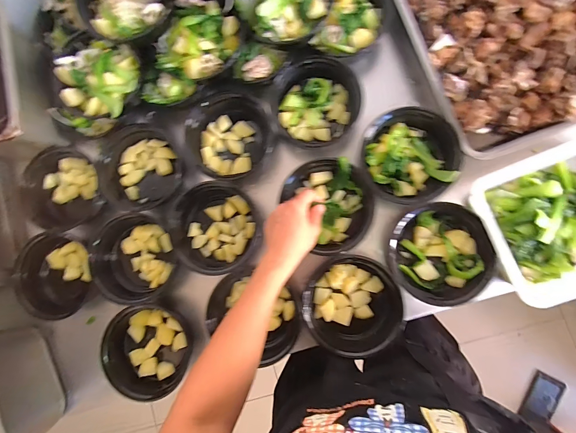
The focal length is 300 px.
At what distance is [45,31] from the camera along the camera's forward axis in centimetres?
64.2

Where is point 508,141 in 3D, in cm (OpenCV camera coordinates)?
(39.5, -13.4, 53.4)

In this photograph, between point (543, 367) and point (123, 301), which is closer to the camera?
point (123, 301)

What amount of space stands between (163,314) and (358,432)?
0.444 metres

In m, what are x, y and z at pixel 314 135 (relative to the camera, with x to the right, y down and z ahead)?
(0.051, -0.154, 0.565)

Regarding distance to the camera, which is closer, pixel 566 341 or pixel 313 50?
pixel 313 50

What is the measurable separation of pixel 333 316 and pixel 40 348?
0.560 meters

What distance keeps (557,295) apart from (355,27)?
541 millimetres

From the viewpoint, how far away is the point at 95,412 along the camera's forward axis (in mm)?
1618

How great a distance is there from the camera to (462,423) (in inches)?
9.27

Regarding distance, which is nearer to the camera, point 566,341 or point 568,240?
point 568,240

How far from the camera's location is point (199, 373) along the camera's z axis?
0.340 m

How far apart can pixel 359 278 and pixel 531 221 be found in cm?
28.6

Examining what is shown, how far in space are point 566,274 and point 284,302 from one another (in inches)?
18.20

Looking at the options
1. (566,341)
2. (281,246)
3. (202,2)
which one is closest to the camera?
(281,246)

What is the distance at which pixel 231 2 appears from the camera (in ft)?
1.685

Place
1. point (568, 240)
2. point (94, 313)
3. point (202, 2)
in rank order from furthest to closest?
point (94, 313), point (202, 2), point (568, 240)

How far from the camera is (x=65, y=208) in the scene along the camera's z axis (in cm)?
64.9

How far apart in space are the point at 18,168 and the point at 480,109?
0.953 meters

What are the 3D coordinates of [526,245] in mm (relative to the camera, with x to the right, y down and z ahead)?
(385, 47, 481)

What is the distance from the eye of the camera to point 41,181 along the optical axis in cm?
62.5

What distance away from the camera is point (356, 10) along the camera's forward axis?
54.4 centimetres

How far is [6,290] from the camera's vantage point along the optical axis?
59.1 centimetres
